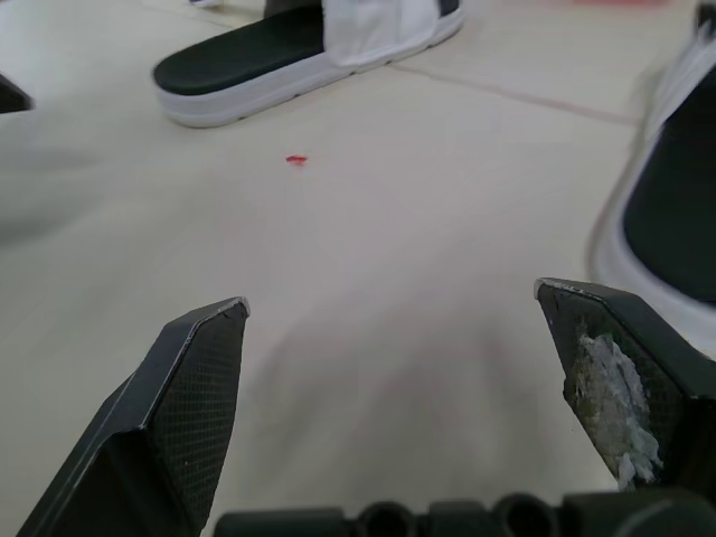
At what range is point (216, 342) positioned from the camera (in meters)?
0.084

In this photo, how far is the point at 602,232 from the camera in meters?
0.179

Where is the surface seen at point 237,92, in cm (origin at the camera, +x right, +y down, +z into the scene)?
(-7.2, -10.7, 26.0)

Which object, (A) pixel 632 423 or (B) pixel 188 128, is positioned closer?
(A) pixel 632 423

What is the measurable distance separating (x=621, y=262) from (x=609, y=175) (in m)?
0.071

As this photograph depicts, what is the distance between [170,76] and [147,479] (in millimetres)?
267

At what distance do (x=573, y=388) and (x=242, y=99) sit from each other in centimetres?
24.8

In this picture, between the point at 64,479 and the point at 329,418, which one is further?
the point at 329,418

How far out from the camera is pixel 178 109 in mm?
268

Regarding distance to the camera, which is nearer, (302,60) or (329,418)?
(329,418)

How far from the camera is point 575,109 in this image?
0.240 m

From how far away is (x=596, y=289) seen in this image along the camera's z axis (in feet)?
0.266

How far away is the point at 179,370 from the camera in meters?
0.067

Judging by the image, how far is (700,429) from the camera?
0.185 ft

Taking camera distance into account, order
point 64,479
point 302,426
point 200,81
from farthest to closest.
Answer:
point 200,81
point 302,426
point 64,479

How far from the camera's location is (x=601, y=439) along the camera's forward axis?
7.5 centimetres

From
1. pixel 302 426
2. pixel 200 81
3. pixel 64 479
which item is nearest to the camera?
pixel 64 479

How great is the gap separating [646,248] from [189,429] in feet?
0.496

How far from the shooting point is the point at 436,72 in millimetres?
288

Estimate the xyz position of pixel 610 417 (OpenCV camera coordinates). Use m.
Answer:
(0.043, 0.025, 0.072)

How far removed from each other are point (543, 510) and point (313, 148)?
8.74 inches

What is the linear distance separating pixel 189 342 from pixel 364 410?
7.6 centimetres

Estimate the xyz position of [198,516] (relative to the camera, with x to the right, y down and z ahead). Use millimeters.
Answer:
(-25, 39, 68)
